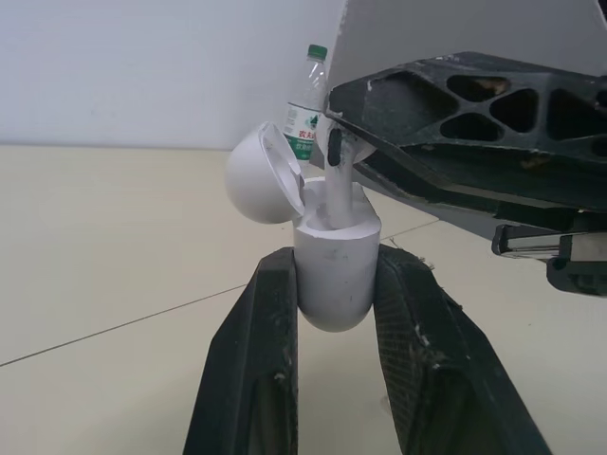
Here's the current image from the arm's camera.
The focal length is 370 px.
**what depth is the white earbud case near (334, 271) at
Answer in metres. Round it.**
0.08 m

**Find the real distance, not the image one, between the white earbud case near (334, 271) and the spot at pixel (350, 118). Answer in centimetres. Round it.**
3 cm

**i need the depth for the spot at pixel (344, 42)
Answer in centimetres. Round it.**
84 cm

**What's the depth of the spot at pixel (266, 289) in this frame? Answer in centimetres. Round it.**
7 cm

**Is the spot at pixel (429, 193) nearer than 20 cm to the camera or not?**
yes

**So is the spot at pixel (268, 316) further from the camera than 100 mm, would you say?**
no

